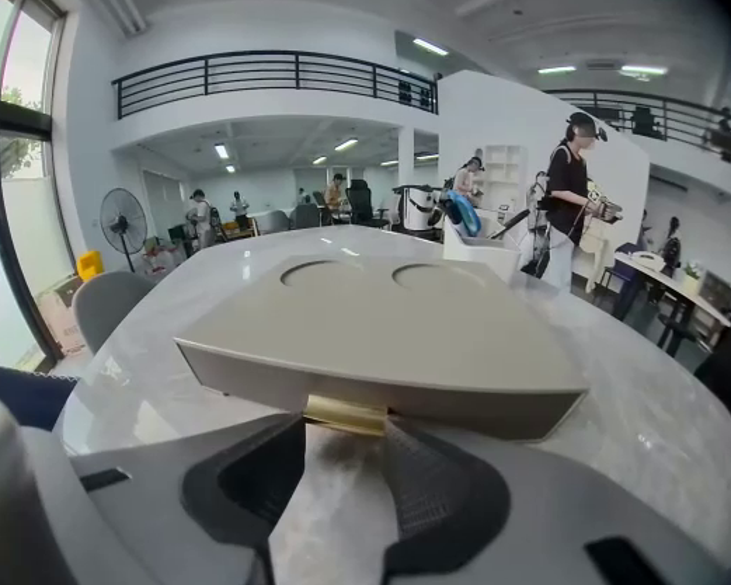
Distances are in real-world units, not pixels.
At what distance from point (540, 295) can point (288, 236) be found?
2.433 feet

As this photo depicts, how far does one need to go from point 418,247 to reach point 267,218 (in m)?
2.62

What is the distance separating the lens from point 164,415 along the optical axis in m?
0.10

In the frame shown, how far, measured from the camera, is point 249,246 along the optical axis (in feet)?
2.02

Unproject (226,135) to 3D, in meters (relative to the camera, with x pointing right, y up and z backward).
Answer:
(-2.541, 3.066, -3.029)

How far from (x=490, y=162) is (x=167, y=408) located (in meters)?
4.44

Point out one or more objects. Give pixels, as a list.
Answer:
- gold handle (348, 413)

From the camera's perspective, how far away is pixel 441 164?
401.2 centimetres

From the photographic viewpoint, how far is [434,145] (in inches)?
195.72

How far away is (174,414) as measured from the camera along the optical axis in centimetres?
10.4

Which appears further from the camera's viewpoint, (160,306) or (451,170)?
(451,170)

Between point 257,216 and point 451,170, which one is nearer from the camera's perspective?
point 257,216

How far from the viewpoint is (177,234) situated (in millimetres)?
3575

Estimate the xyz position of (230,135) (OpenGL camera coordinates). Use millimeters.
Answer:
(-2456, 3054, -3051)

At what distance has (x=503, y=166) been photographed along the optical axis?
2921mm

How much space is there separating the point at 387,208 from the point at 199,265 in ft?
11.84

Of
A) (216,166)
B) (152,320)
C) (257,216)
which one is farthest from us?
(216,166)

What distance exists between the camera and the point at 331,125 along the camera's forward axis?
373.1cm
